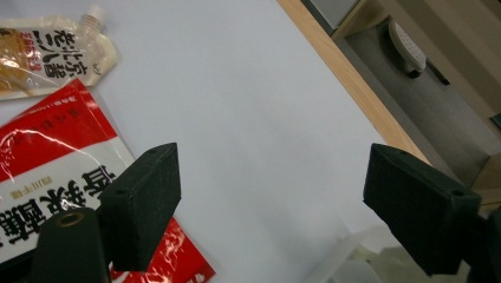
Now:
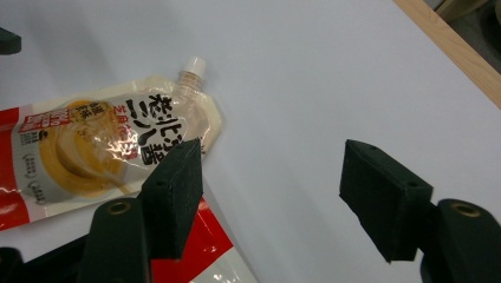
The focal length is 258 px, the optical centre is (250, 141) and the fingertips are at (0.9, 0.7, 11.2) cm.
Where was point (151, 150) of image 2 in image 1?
[54, 67]
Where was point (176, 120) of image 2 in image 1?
[78, 51]
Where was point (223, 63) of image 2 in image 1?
[124, 17]
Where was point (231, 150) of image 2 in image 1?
[123, 77]
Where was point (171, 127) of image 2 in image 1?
[73, 55]
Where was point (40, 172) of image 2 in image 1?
out of view
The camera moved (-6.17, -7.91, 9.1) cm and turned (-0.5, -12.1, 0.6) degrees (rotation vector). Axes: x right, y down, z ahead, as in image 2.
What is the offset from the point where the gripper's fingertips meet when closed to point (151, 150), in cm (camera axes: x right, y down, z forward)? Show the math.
Match in image 1: (54, 67)
Lens distortion: small
Without the rotation = (54, 67) rotated by (0.5, 12.1, -0.6) degrees = (128, 75)
Disparity in y = 75 − 150 = -75 px
Pixels from centre = 75 − 141 = -66 px
Depth = (focal length × move down − pixels from centre × move ahead) / disparity = (258 × (-7.91) − (-66) × 9.1) / (-75) = (-2040.78 − (-600.6)) / (-75) = -1440.18 / (-75) = 19.2 cm
Right of the camera = (x − centre x) × depth / focal length = (151 − 250) × 19.2 / 258 = -7.4 cm
Down from the camera = (y − centre y) × depth / focal length = (150 − 141) × 19.2 / 258 = 0.7 cm
From the fingertips = (right, down, depth) − fingertips = (-7.4, 0.7, 19.2) − (0.9, 0.7, 11.2) = (-8.3, 0.0, 8.0) cm
Between the fingers? no
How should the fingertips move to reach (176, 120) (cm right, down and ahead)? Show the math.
Match in image 1: (78, 51)
Lens distortion: small
Without the rotation = (78, 51) rotated by (0.5, 12.1, -0.6) degrees = (147, 59)
Disparity in y = 59 − 120 = -61 px
Pixels from centre = 59 − 141 = -82 px
Depth = (focal length × move down − pixels from centre × move ahead) / disparity = (258 × (-7.91) − (-82) × 9.1) / (-61) = (-2040.78 − (-746.2)) / (-61) = -1294.58 / (-61) = 21.2 cm
Right of the camera = (x − centre x) × depth / focal length = (176 − 250) × 21.2 / 258 = -6.1 cm
Down from the camera = (y − centre y) × depth / focal length = (120 − 141) × 21.2 / 258 = -1.7 cm
From the fingertips = (right, down, depth) − fingertips = (-6.1, -1.7, 21.2) − (0.9, 0.7, 11.2) = (-7.0, -2.4, 10.0) cm
Between the fingers? no
